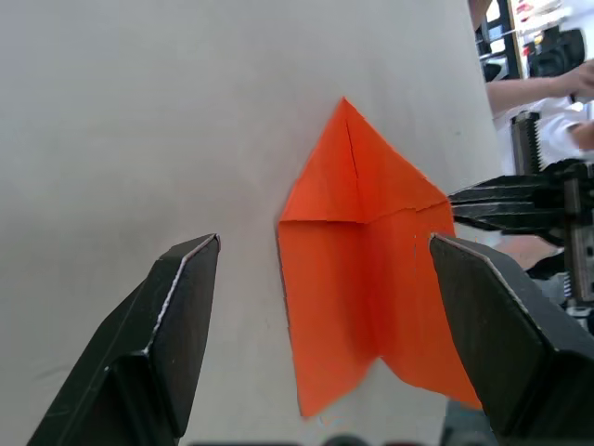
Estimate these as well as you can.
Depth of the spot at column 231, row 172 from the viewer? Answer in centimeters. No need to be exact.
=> 13 cm
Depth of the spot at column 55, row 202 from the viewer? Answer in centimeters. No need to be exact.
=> 9 cm
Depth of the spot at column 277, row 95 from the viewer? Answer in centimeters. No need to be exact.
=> 16 cm
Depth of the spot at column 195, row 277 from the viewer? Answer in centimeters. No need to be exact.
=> 8 cm
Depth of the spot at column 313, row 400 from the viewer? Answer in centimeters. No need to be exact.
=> 15 cm
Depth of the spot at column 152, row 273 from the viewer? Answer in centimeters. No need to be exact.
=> 7 cm
